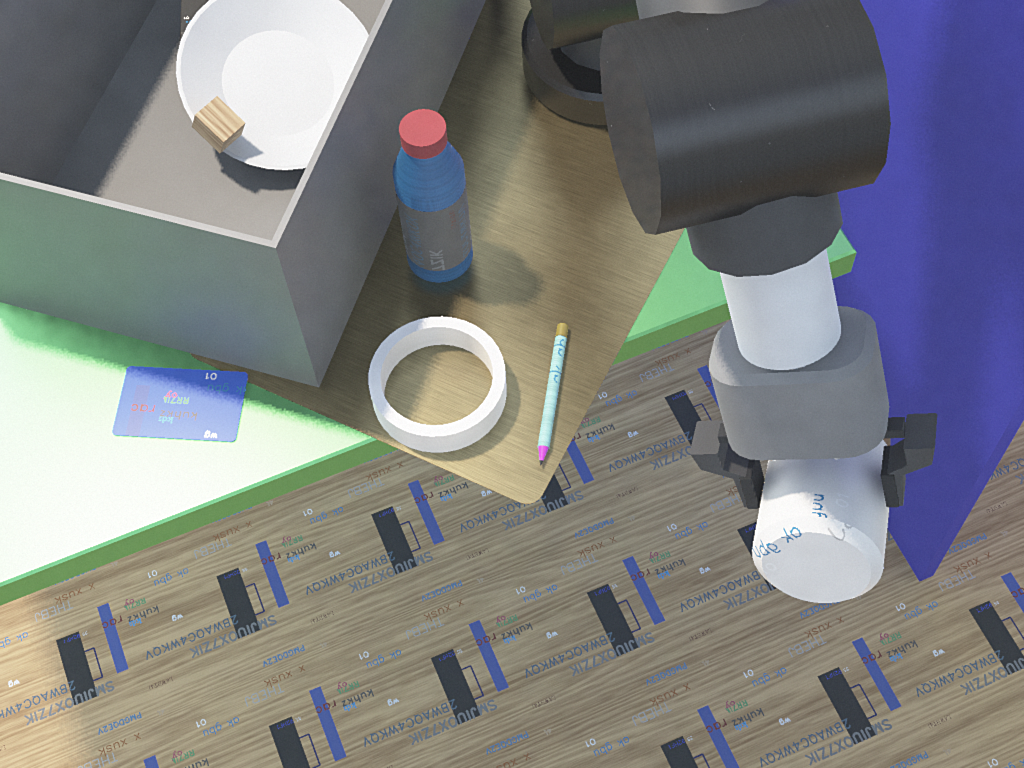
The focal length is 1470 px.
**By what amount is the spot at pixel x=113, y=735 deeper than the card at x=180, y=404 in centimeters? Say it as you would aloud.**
eighty centimetres

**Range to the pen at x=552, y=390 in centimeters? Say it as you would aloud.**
one hundred centimetres

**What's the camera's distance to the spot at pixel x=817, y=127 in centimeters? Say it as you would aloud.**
sixty-three centimetres

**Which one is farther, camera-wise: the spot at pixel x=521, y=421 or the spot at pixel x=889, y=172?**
the spot at pixel x=889, y=172

